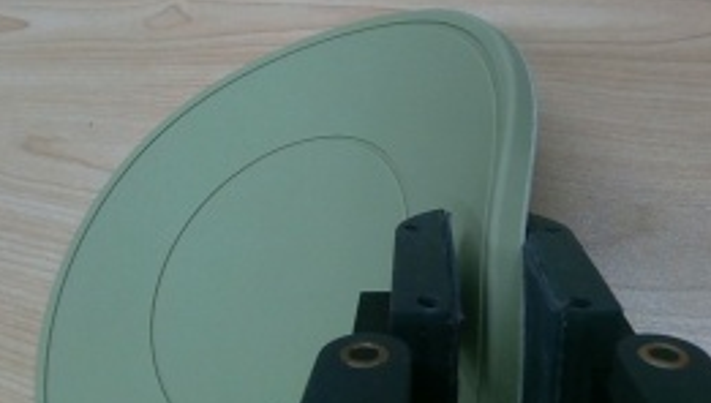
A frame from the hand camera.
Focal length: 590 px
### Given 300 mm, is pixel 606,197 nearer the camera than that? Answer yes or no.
yes

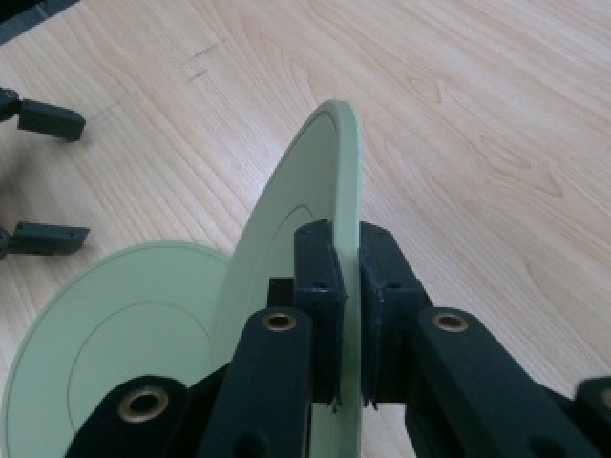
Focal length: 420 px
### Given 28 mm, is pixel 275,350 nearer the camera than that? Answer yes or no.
no

